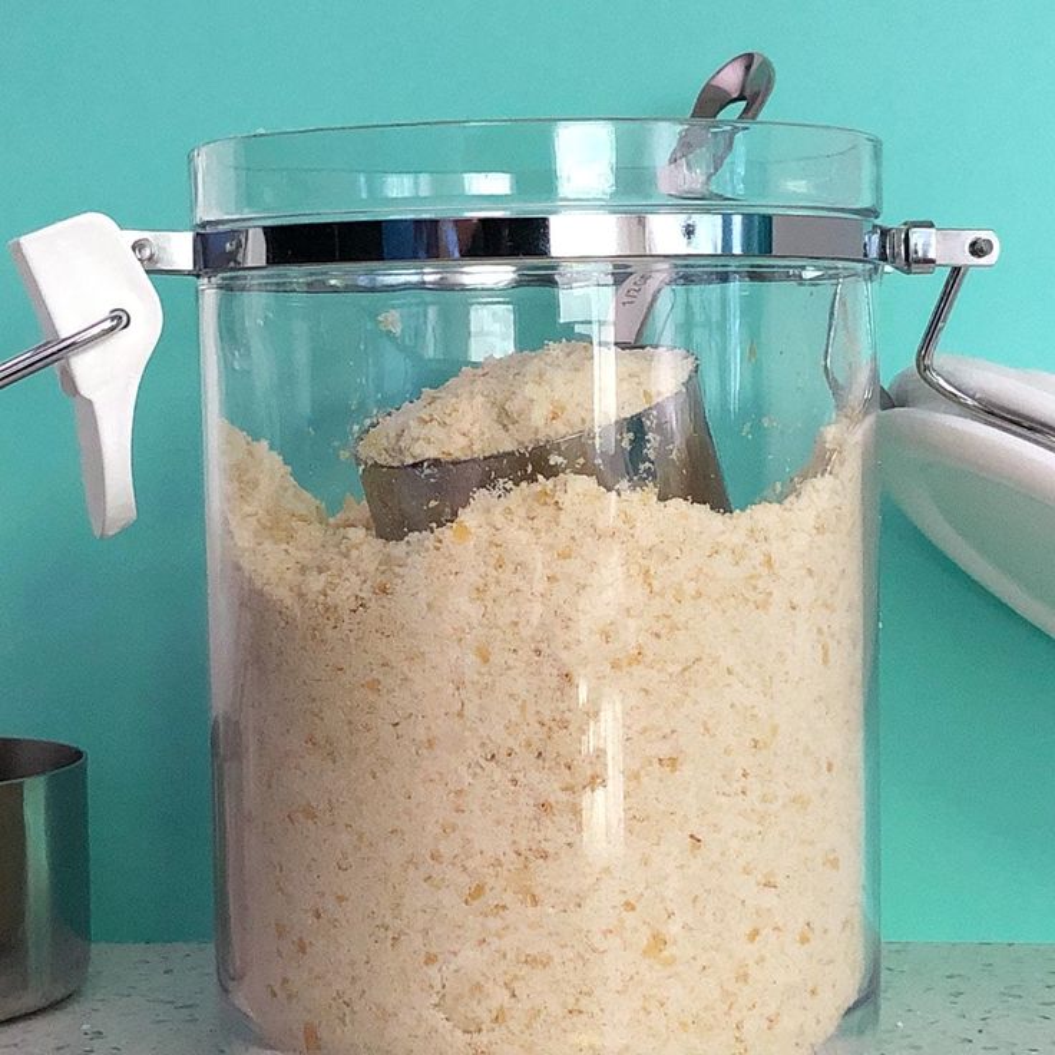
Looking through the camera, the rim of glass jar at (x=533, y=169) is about 17.3 inches away.
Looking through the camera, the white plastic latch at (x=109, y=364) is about 18.0 inches away.
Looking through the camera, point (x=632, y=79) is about 23.1 inches away.
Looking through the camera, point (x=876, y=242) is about 18.7 inches away.
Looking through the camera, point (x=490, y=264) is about 17.5 inches away.
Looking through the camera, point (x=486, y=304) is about 17.7 inches away.
